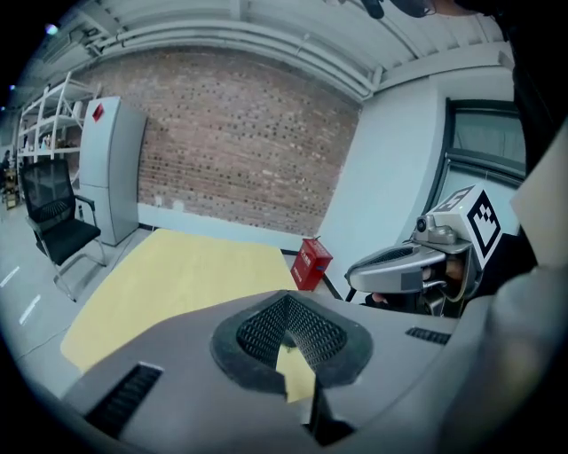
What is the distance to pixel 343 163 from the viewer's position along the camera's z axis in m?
1.755

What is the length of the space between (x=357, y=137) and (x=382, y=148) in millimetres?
540

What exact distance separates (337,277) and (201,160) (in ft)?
7.031

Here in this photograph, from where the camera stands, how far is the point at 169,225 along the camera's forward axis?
1468mm

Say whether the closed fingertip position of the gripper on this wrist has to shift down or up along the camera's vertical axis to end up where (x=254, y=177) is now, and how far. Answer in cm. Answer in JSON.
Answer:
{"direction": "up", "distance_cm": 63.0}

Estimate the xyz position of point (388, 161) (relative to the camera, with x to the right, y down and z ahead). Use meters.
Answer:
(1.037, -0.653, 1.110)

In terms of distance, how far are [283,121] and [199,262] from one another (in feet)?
5.526

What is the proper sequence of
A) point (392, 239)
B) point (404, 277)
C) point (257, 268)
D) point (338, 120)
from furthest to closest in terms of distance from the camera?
point (338, 120), point (392, 239), point (257, 268), point (404, 277)

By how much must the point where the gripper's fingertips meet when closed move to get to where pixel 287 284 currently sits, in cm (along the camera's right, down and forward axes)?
(-0.5, 15.1, 33.2)

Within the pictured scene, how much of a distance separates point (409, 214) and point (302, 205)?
4.199 ft

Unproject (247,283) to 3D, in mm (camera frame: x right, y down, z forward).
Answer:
(-124, 181, 390)

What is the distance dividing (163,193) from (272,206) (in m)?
1.417

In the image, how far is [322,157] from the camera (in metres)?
1.652

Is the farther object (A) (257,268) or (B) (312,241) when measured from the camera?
(B) (312,241)

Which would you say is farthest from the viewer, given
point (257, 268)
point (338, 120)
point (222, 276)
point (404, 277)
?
point (338, 120)

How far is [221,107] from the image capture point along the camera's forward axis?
111.9cm

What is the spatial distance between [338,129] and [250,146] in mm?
1200

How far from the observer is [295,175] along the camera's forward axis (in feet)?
5.458

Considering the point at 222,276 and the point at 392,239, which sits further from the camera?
the point at 392,239

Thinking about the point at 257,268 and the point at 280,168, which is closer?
the point at 257,268

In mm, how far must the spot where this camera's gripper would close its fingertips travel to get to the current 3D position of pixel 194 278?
370

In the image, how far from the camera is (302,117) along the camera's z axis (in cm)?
138.0

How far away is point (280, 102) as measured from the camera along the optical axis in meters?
1.247

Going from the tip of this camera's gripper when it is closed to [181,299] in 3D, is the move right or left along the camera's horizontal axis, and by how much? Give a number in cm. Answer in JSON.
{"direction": "left", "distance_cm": 27.0}

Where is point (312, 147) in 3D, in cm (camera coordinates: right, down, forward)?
(33.1, -100.1, 157.0)

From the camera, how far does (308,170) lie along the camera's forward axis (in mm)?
1683

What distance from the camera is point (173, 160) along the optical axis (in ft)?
3.927
